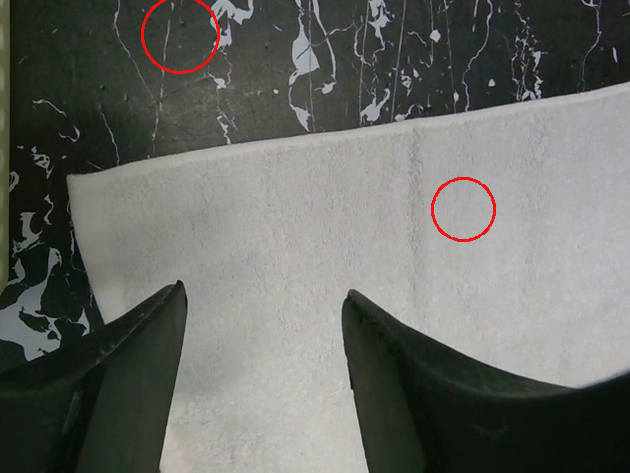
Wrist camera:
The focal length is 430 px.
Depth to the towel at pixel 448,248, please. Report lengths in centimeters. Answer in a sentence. The depth of the towel at pixel 448,248 is 26.7 centimeters.
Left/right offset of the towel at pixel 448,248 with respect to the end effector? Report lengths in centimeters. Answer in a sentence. For the fingers to line up with the towel at pixel 448,248, the hand should shift 11.5 centimeters right.
